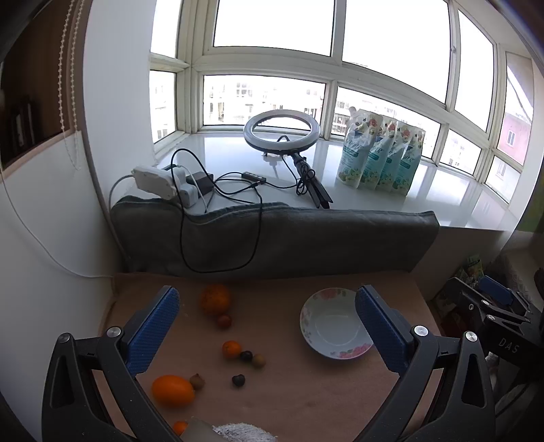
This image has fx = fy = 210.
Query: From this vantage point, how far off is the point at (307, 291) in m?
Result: 0.494
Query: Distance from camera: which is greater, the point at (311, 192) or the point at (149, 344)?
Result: point at (311, 192)
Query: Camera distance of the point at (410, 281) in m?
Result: 0.530
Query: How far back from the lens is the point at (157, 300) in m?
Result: 0.090
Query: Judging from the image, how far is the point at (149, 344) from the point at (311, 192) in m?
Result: 0.444
